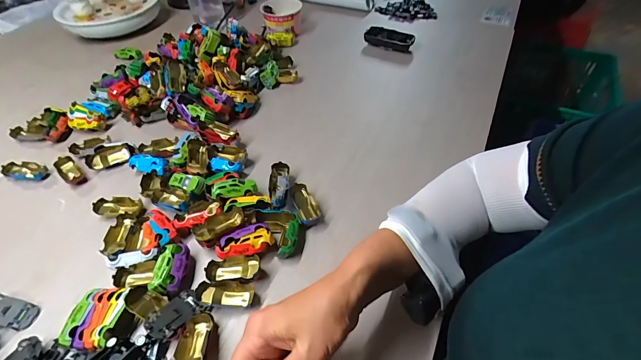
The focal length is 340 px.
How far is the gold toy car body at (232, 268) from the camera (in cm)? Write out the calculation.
Endpoints: (204, 270), (261, 268)
Physical size ≈ 7.0 cm
Size in the image = √((261 − 204)² + (270 − 268)²) = 57 px
Depth = focal length × physical size / size in the image = 340 × 7.0 / 57 = 41.8 cm
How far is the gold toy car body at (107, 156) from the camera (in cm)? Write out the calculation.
Endpoints: (85, 161), (135, 149)
Physical size ≈ 8.6 cm
Size in the image = √((135 − 85)² + (161 − 149)²) = 51 px
Depth = focal length × physical size / size in the image = 340 × 8.6 / 51 = 57.3 cm
